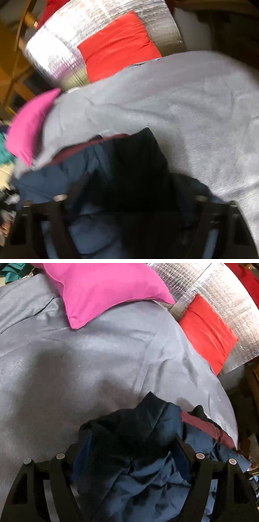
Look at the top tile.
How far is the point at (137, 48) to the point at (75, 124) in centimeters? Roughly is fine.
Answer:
That's roughly 43 centimeters.
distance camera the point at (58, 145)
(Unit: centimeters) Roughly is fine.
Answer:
I'd say 42 centimeters.
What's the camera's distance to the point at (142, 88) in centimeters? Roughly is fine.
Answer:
Around 34 centimeters.
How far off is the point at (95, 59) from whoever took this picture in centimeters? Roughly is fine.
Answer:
Approximately 57 centimeters.
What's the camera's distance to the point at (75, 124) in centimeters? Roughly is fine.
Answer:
Roughly 43 centimeters from the viewpoint.
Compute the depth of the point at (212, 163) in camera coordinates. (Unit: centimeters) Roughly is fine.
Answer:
Somewhere near 14 centimeters.
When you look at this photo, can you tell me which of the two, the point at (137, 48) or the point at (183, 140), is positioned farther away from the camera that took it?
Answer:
The point at (137, 48), by depth.
